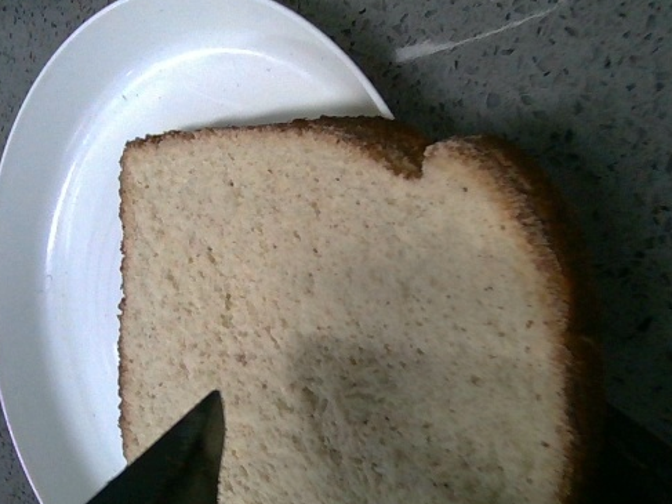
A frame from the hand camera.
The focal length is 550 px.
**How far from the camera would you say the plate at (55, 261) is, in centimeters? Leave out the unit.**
20.8

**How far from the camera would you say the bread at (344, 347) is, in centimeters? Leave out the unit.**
10.6

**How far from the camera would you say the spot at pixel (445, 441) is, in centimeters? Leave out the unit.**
9.1

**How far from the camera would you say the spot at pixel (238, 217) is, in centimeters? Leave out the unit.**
12.8

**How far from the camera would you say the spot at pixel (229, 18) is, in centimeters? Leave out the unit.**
13.9

